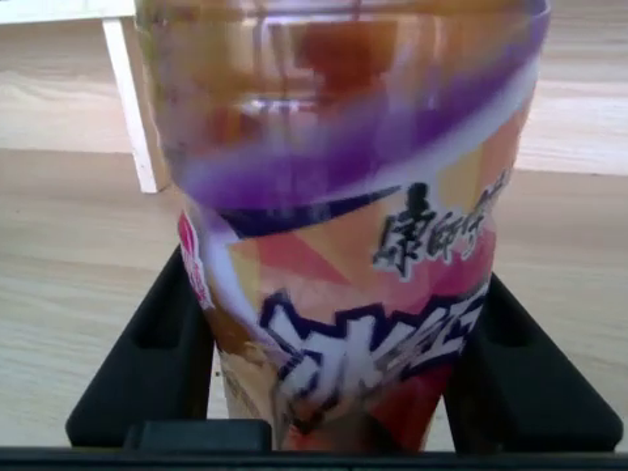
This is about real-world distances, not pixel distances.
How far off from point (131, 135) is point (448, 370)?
1.248 ft

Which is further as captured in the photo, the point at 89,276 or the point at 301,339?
the point at 89,276

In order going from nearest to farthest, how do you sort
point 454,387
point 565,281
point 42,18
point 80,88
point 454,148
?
point 454,148 → point 454,387 → point 565,281 → point 42,18 → point 80,88

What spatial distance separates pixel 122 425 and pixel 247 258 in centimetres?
3.2

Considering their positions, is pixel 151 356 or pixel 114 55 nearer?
pixel 151 356

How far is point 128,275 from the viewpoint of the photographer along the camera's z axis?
29.7cm

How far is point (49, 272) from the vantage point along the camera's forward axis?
0.30 metres

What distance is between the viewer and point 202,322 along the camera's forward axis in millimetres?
88

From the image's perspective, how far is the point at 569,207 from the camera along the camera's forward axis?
34.5 cm

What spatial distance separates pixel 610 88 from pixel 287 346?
1.320 ft

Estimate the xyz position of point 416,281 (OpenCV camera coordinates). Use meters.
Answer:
(0.016, 0.007, 0.068)

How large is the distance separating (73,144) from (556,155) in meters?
0.54

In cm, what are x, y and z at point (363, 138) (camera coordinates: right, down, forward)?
(0.6, -1.2, 5.5)

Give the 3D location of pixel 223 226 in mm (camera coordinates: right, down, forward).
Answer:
(-14, -1, 65)

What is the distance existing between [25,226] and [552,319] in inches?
16.06

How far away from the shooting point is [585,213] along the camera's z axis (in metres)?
0.34

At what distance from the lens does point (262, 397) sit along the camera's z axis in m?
0.08

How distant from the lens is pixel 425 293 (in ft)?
0.23

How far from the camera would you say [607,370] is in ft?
0.70

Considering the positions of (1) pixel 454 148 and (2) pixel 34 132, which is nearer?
(1) pixel 454 148

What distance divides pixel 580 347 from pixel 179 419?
22.6 centimetres

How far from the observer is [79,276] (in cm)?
29.7

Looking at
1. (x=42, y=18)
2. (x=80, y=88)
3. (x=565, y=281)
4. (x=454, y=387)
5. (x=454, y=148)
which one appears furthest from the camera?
(x=80, y=88)
